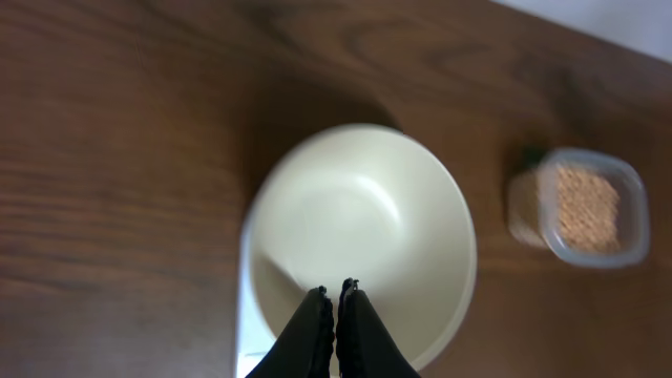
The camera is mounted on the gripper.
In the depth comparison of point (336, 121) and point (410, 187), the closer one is point (410, 187).
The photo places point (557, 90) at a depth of 47.4 cm.
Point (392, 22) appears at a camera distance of 37.8 cm.
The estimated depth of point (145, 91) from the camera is 27.8 cm.
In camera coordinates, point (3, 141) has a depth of 24.1 cm.
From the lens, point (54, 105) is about 25.4 cm away.
